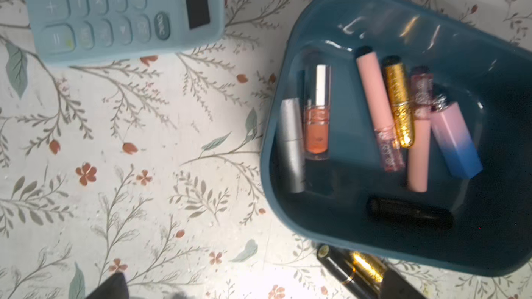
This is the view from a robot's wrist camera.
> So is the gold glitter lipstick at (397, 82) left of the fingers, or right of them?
right
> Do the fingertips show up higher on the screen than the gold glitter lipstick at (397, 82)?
No
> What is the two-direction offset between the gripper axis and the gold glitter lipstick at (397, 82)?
Right 13.1 centimetres; up 2.8 centimetres
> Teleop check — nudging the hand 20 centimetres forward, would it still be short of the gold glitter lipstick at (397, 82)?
No
